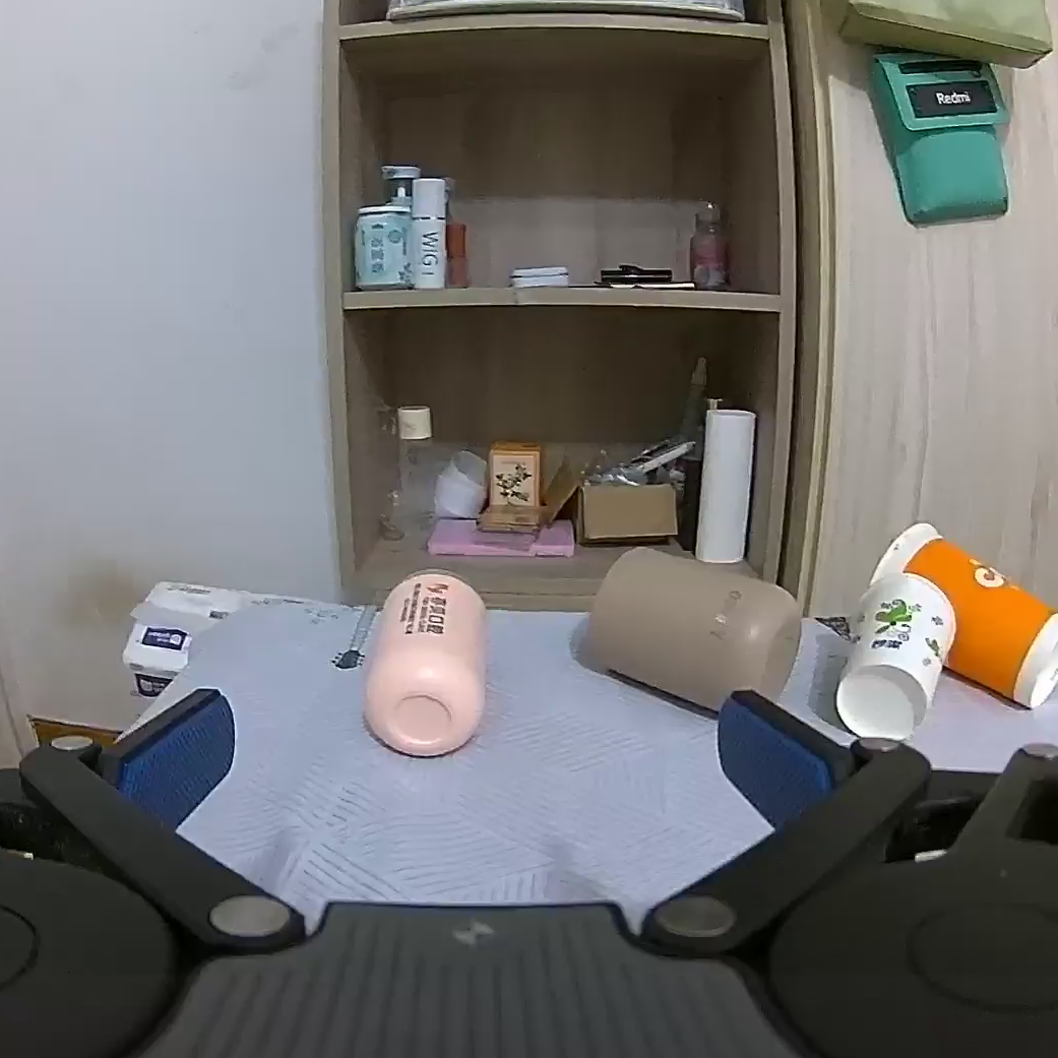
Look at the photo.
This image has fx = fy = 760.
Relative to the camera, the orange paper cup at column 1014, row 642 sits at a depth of 36.1 centimetres.
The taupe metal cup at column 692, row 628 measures 7.5 centimetres across.
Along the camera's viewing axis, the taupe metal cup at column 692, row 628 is 38.1 centimetres out.
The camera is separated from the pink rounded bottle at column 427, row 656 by 35.3 centimetres.
